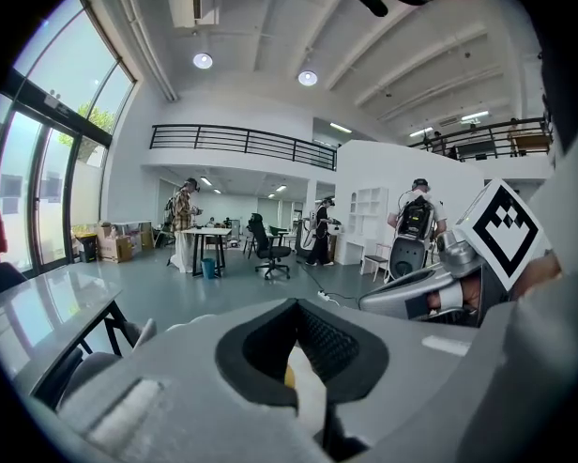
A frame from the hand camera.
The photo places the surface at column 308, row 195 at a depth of 4.21 m.
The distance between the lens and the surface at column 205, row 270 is 1.92 m.
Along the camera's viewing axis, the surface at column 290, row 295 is 1.76 m out.
